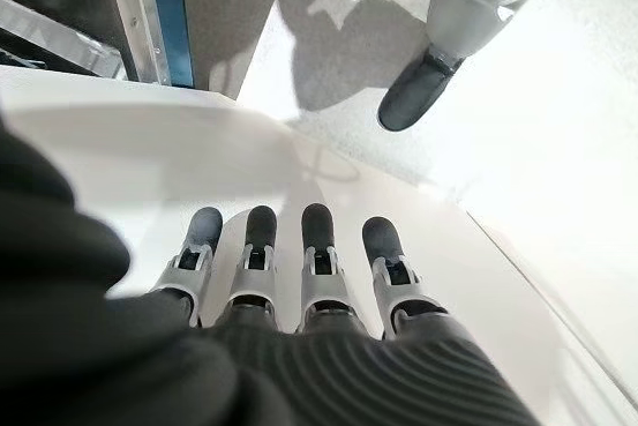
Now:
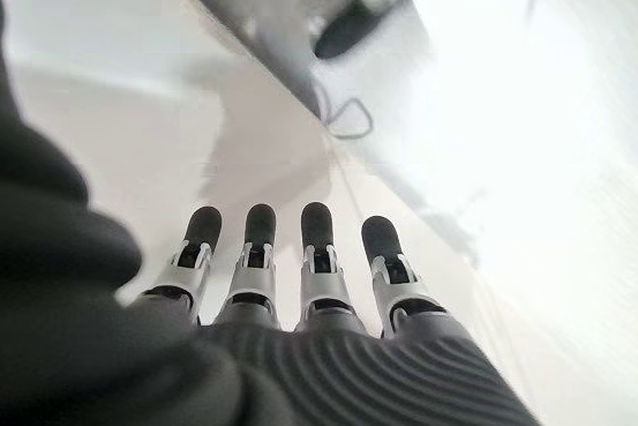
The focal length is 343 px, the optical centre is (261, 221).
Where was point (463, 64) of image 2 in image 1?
[547, 95]
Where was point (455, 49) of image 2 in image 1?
[534, 84]
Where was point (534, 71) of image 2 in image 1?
[623, 84]
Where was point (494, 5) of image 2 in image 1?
[562, 36]
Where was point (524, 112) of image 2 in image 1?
[626, 124]
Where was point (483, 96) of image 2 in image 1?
[579, 119]
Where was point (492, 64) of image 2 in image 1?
[577, 88]
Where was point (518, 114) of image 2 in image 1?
[621, 127]
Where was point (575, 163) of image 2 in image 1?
out of view
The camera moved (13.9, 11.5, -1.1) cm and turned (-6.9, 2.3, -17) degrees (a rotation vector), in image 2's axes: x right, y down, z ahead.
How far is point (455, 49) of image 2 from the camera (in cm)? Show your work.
Same point in image 1: (534, 84)
Lens distortion: small
Without the rotation = (534, 84) rotated by (6.9, -2.3, 17) degrees = (557, 127)
Shift in x = 557 - 455 = 102 px
Pixels from centre = 557 - 261 = 296 px
Depth = (focal length * move right - pixels from centre * move ahead) / shift = (343 * 13.9 - 296 * (-1.1)) / 102 = (4767.7 - (-325.6)) / 102 = 5093.3 / 102 = 49.9 cm
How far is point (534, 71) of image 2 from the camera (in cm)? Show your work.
Same point in image 1: (623, 84)
Lens distortion: too large to triangulate
Depth: about 46.5 cm
